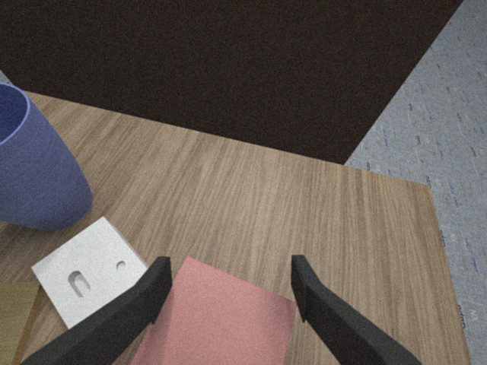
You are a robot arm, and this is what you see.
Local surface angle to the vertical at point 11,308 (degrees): 90
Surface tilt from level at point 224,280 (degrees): 0
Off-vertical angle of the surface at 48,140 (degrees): 2
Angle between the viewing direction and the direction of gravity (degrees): 33
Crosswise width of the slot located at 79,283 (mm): 10
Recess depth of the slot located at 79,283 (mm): 10
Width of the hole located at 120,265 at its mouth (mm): 8
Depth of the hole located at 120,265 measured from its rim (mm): 4
